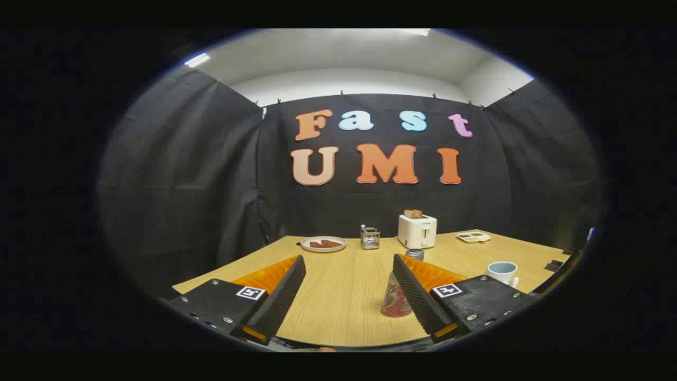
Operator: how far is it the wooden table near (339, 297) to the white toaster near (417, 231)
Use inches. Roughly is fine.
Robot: 17 inches
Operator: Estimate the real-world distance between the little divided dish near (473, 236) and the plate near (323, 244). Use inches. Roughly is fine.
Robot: 30 inches
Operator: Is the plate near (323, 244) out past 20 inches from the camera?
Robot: yes
